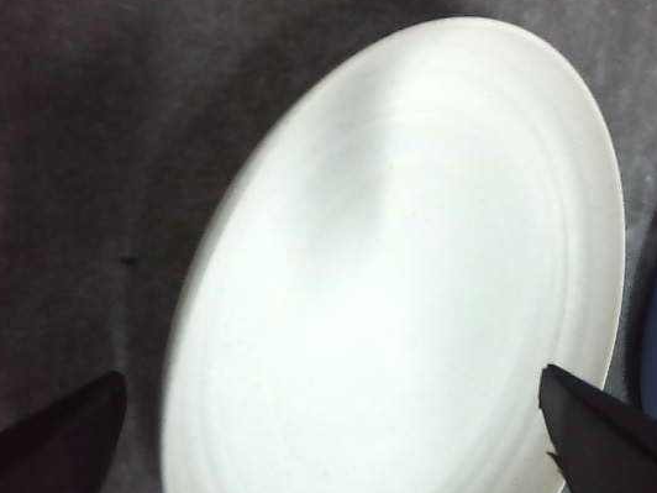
> Compared with point column 59, row 77, is point column 630, row 185 farther from the camera? Reply YES or NO.
YES
> Is point column 315, row 164 less than 0.3 metres from the camera? Reply YES or NO.
YES
> Point column 537, row 482 — depth, in m? Tell me briefly.
0.237 metres.
> Say which is more distant from the camera: point column 493, row 261 or point column 115, row 89. Tell me briefly.
Point column 493, row 261, I'd say.
> Calculate the distance from point column 115, row 89 to point column 642, row 461. (Unit: m) Tell me briefly.
About 0.124 metres, straight-line.
> Could you estimate how far point column 642, row 461 is from the camera, in m? Tell me briefly.
Point column 642, row 461 sits about 0.086 metres away.
> Say how far point column 537, row 482 is from point column 630, row 185. (Unit: m) Tell me briefly.
Around 0.150 metres.
> Point column 59, row 77 from point column 493, row 261, distance, in m? Tell me briefly.
I'd say 0.160 metres.
